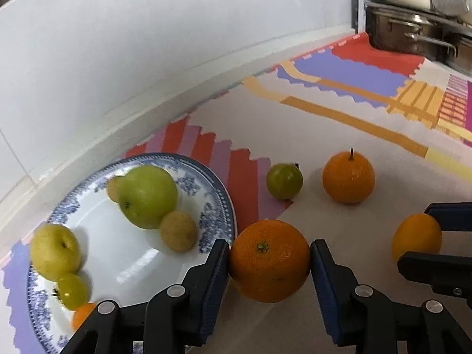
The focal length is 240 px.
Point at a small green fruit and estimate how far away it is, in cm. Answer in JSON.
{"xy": [284, 181], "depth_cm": 17.6}
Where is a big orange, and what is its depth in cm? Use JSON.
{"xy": [269, 260], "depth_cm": 10.3}
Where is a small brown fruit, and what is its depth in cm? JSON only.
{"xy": [178, 232], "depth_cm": 15.0}
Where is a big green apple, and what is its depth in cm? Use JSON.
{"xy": [148, 196], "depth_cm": 15.2}
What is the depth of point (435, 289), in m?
0.086
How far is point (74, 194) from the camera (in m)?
0.200
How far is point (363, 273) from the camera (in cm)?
13.8
